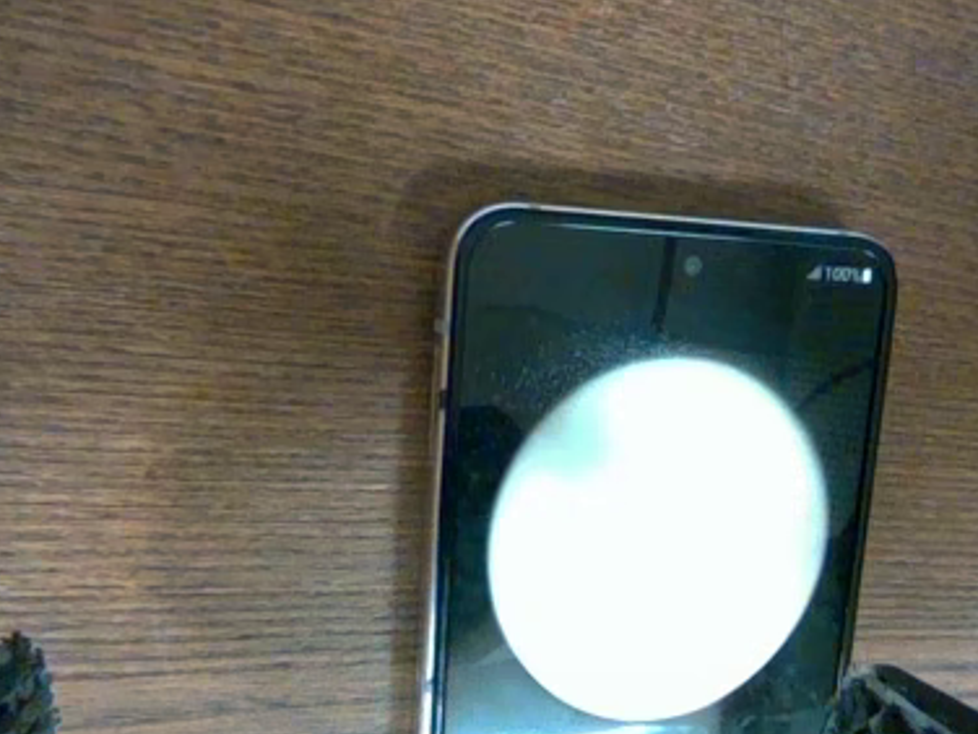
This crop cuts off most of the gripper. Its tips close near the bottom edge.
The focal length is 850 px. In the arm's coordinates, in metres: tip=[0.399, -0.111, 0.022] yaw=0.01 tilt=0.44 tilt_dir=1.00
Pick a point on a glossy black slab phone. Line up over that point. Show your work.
Glossy black slab phone: pixel (589, 290)
Where the gripper would land: (398, 611)
Gap right in the picture ≈ 0.026 m
Gap up in the picture ≈ 0.048 m
Picture right, in the arm's axes = (cos(yaw), sin(yaw)) = (cos(0.01), sin(0.01)) = (1.000, 0.010)
Picture up, in the arm's axes = (-sin(yaw), cos(yaw)) = (-0.010, 1.000)
Move = gap right · picture right + gap up · picture up = 0.026 · (1.000, 0.010) + 0.048 · (-0.010, 1.000) = (0.026, 0.048) m
New position = tip + move = (0.399, -0.111) + (0.026, 0.048) = (0.425, -0.063) m
Distance to move = √(0.026² + 0.048²) = 0.055 m
Lined up already (within 0.02 m)? 0.055 ≥ 0.02, so no
